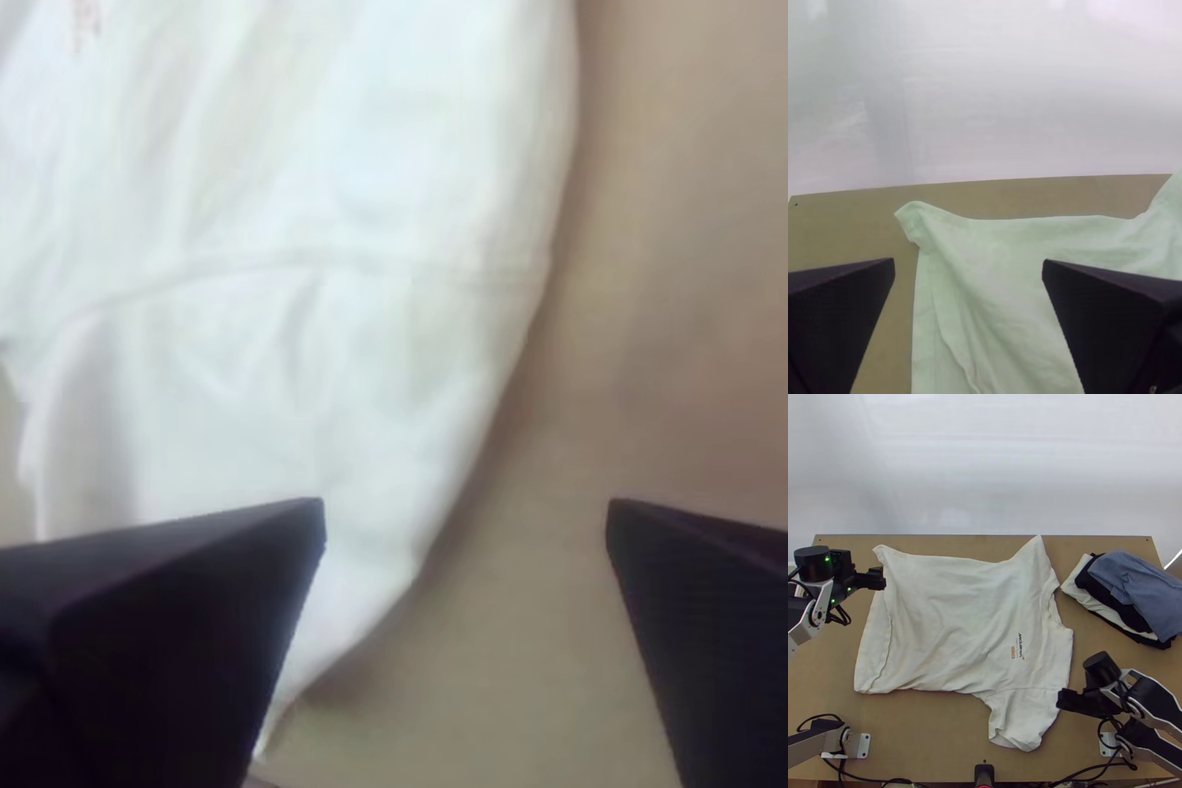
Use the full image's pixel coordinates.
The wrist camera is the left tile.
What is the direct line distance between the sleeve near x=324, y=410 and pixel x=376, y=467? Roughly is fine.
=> 19 mm.
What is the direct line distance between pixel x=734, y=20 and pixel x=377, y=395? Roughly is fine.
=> 113 mm.
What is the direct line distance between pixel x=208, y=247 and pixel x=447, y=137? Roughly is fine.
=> 77 mm.
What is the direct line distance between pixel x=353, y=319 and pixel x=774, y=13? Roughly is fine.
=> 113 mm.
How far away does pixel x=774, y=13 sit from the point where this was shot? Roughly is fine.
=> 84 mm.
